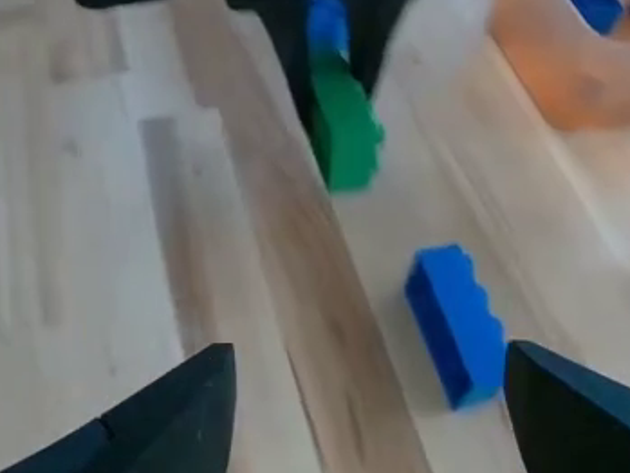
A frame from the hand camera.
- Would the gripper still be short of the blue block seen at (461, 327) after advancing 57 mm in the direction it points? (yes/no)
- yes
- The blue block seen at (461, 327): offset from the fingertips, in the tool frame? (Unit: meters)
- right by 0.046 m, down by 0.052 m, forward by 0.119 m
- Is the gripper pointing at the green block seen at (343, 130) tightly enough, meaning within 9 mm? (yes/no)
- no
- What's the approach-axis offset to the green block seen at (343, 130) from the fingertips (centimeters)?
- 16.6 cm
